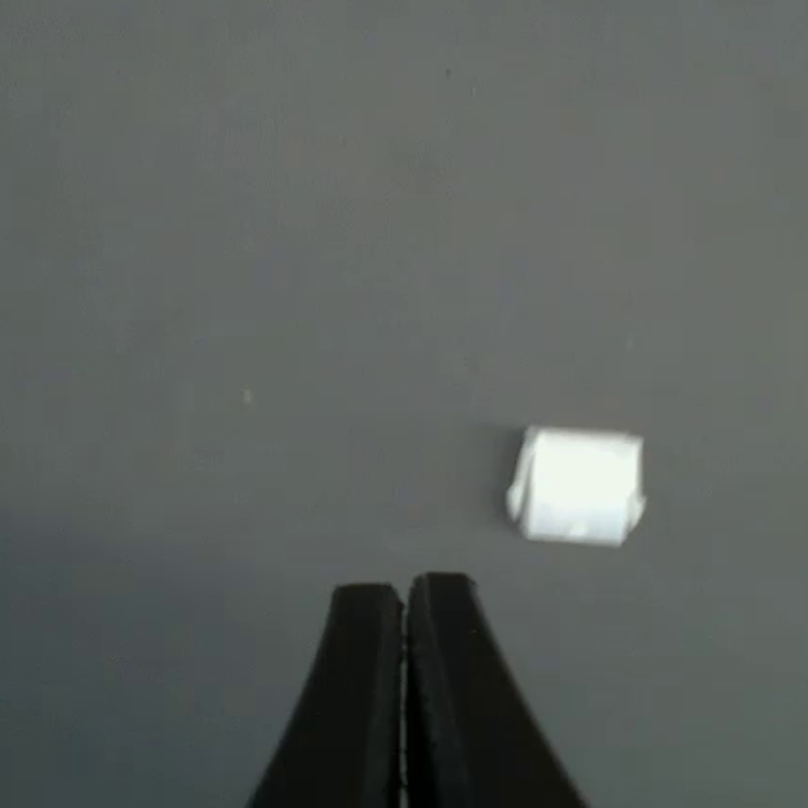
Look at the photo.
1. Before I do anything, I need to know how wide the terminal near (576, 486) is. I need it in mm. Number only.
29
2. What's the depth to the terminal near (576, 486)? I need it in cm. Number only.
26.5
